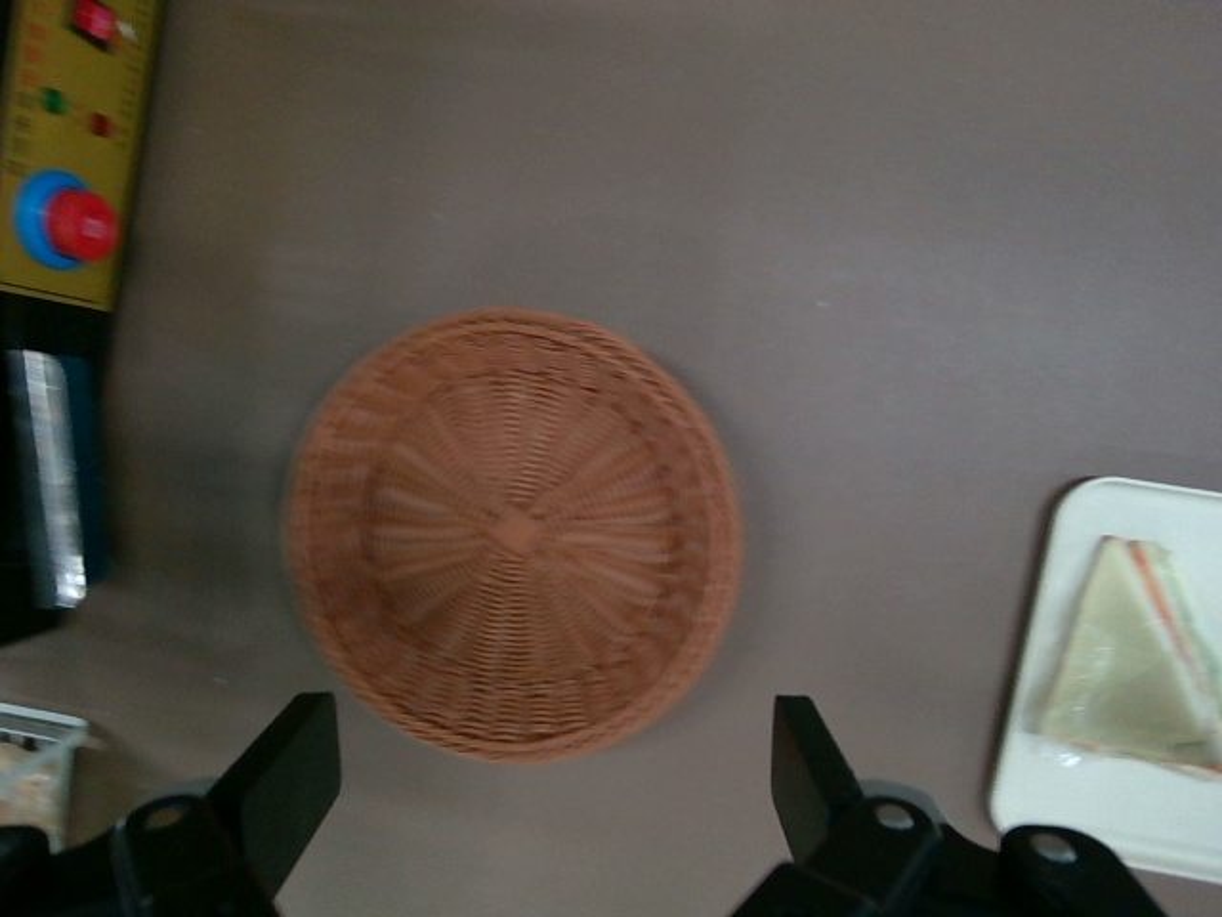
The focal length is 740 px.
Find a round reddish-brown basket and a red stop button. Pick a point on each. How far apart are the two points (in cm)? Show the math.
Round reddish-brown basket: pixel (516, 533), depth: about 51.7 cm
Red stop button: pixel (83, 224), depth: about 44.8 cm
Gap in the image plane: about 32.0 cm
Depth gap = 51.7 - 44.8 = 6.9 cm
Distance = sqrt(gap in the image plane^2 + depth gap^2) = sqrt(32.0^2 + 6.9^2) = 32.7 cm
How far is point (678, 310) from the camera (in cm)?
50.1
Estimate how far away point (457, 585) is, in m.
0.523
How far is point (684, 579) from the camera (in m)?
0.495
